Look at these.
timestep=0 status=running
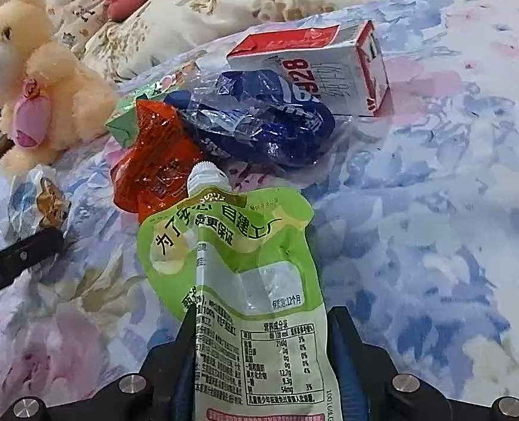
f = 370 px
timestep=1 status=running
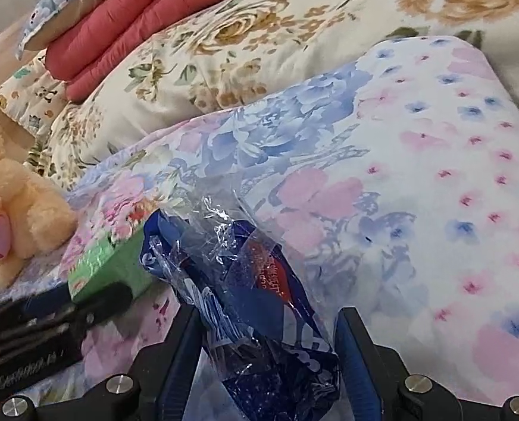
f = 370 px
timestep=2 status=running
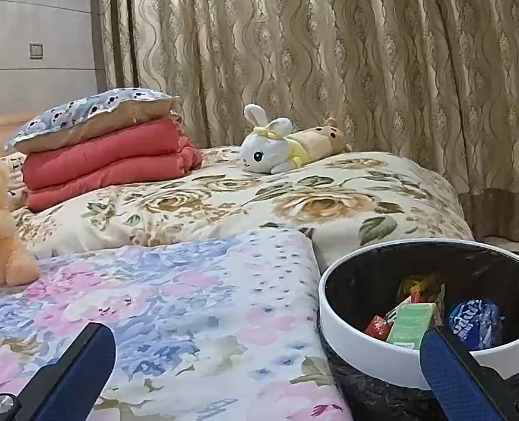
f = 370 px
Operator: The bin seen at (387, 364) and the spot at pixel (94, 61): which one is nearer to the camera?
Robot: bin seen at (387, 364)
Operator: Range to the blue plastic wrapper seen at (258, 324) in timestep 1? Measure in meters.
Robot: 0.099
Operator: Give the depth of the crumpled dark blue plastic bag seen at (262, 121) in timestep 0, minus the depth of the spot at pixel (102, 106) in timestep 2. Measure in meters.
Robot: -0.849
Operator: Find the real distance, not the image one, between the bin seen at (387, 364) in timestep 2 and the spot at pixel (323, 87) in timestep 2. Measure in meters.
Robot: 1.575
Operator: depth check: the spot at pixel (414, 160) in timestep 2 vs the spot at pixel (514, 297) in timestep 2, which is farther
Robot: spot at pixel (414, 160) in timestep 2
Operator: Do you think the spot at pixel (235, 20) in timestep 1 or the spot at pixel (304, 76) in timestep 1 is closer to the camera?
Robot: spot at pixel (304, 76) in timestep 1
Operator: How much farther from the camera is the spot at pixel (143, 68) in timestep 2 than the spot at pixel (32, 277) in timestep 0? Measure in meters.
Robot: 1.590
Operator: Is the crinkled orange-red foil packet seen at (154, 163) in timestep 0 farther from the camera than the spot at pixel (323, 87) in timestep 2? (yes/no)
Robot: no
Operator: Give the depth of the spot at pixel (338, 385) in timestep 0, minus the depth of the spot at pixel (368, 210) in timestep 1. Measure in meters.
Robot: -0.096
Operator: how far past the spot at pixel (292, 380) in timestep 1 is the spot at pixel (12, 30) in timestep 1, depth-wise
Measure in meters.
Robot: 0.942
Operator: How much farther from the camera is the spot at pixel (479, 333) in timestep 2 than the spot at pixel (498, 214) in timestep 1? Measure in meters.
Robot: 0.107
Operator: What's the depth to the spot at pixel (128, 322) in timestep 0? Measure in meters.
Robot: 0.172
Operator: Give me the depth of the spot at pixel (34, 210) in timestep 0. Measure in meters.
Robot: 0.215
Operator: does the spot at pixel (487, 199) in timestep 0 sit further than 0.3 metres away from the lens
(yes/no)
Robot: no
